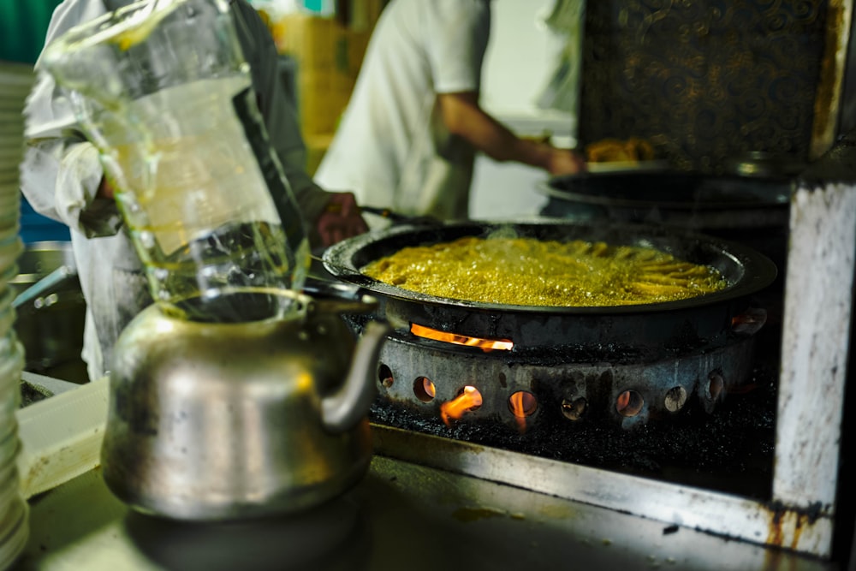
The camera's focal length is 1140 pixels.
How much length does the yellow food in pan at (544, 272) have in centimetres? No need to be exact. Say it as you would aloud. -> forty-eight centimetres
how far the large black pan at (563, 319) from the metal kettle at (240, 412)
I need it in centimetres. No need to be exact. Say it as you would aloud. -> thirty-nine centimetres
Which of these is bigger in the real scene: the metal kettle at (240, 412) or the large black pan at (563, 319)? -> the large black pan
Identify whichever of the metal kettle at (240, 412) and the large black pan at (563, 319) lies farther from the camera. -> the large black pan
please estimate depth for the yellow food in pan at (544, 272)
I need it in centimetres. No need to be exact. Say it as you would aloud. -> one hundred fifty-one centimetres
